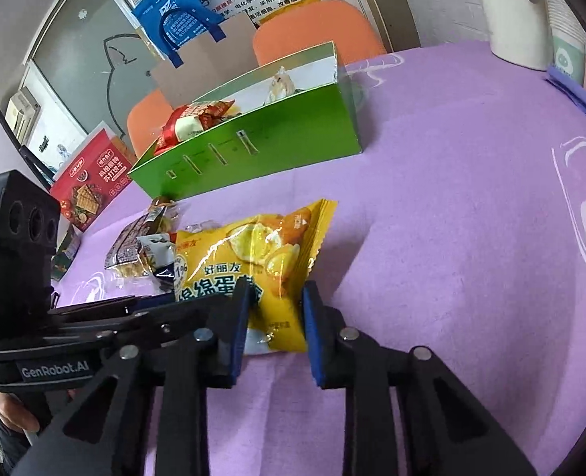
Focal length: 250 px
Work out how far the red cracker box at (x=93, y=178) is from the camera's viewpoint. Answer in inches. 16.7 in.
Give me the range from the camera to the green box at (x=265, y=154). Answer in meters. 0.216 m.
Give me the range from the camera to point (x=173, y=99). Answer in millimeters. 734 mm.
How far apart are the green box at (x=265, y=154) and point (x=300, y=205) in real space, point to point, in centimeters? 6.4 cm.
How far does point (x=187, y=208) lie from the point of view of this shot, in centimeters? 27.0 cm.
